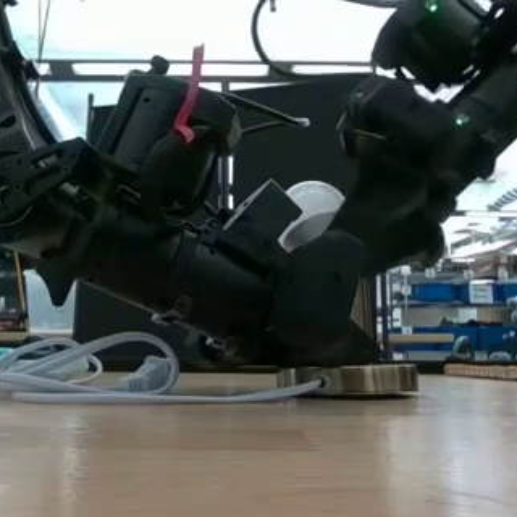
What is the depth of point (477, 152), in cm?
37.6
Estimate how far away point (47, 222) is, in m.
0.309
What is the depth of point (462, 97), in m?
0.386
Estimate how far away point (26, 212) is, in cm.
30.5
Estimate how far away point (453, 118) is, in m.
0.310
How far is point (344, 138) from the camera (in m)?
0.430
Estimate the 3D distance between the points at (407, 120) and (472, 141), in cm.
8.7
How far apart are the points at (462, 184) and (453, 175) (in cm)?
2.1
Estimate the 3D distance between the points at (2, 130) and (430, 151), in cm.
25.5
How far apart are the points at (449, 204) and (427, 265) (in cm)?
7.9
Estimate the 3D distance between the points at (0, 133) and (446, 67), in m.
0.322
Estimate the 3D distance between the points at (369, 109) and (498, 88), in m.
0.118
